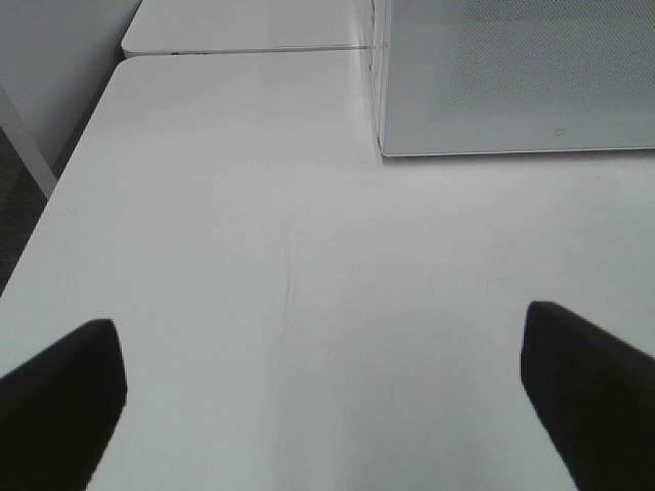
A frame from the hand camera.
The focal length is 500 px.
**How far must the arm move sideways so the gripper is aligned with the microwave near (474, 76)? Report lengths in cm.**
13.8 to the right

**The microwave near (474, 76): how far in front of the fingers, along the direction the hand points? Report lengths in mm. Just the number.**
366

